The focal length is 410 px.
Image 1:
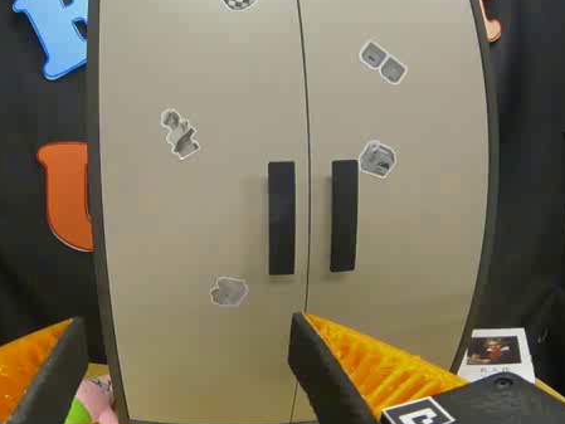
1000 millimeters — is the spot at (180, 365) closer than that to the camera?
Yes
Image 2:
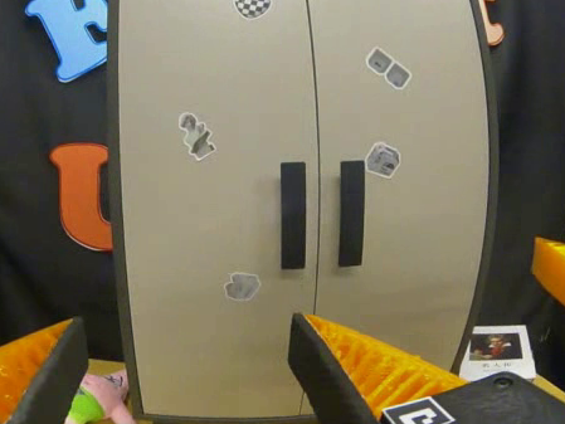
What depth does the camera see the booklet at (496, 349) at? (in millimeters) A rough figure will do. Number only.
792
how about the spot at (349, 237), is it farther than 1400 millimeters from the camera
No
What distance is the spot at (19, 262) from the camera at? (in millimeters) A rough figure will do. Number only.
927
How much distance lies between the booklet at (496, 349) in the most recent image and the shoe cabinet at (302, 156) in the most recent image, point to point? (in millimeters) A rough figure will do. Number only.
711
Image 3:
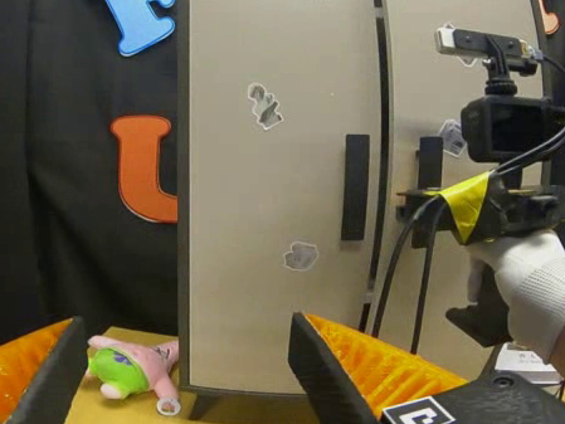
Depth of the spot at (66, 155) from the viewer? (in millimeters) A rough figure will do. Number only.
955
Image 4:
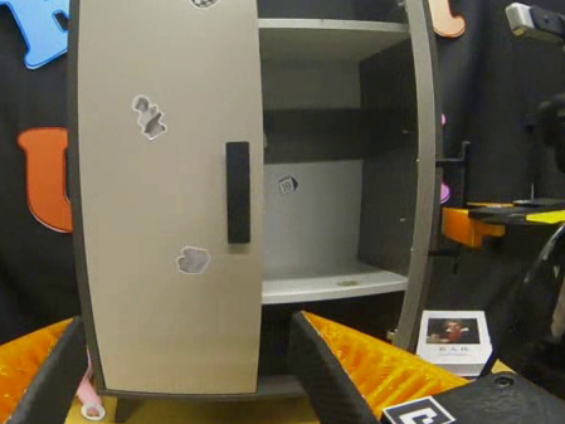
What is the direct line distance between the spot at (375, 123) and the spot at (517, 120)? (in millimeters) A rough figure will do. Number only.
698
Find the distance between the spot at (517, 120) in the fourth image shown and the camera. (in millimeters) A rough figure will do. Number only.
1098
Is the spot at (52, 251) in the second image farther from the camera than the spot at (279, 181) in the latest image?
Yes
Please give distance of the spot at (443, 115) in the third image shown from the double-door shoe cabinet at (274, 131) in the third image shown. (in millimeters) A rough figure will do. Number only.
232
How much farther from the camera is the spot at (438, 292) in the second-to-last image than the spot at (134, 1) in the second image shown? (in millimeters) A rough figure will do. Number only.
112
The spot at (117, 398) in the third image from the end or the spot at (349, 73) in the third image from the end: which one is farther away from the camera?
spot at (117, 398) in the third image from the end
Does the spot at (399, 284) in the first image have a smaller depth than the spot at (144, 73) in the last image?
No
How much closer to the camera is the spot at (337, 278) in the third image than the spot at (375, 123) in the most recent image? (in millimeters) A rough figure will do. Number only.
162
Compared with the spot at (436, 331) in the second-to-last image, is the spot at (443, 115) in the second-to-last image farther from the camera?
No
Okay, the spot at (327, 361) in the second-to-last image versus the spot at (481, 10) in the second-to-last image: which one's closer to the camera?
spot at (327, 361) in the second-to-last image
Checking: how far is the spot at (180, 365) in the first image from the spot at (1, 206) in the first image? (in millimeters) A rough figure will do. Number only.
706
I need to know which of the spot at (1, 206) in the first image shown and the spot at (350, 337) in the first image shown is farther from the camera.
spot at (1, 206) in the first image shown
